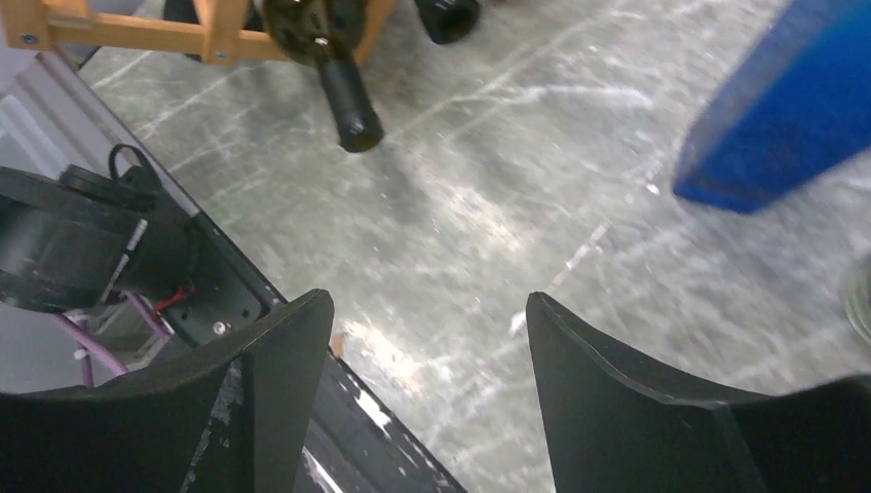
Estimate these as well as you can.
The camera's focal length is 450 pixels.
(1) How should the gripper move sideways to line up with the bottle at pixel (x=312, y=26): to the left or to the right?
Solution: left
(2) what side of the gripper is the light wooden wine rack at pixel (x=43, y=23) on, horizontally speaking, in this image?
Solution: left
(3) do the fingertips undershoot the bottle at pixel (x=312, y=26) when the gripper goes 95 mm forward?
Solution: yes
